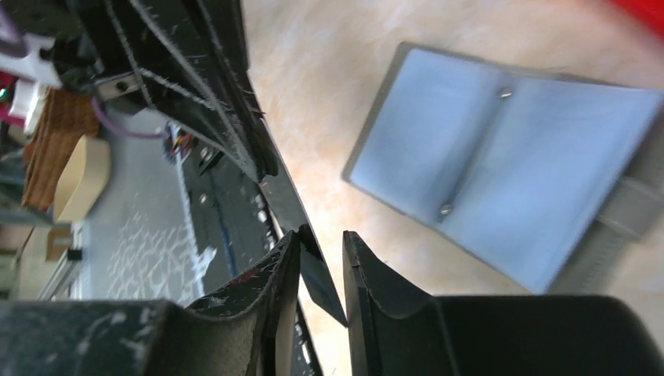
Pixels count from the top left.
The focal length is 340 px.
Point (289, 42) appears at a camera distance of 13.0in.
Relative to the camera, point (458, 92) sits at a depth of 7.6in.
Relative to the camera, point (23, 108) is deeper than point (456, 231) by 34.4in.
The camera depth at point (437, 191) is 7.8in.
